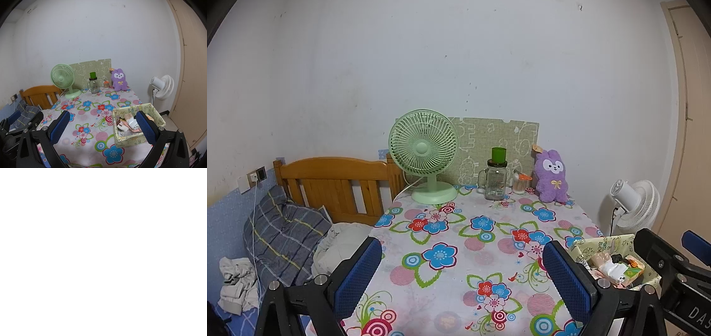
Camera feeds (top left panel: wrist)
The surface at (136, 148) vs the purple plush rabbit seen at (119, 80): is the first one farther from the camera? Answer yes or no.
no

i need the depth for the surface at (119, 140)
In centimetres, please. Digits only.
20.5

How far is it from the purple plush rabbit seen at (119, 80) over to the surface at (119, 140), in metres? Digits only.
0.552

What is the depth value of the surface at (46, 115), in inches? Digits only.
18.5

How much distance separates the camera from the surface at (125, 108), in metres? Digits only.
0.341

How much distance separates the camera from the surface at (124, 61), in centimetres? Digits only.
74.8

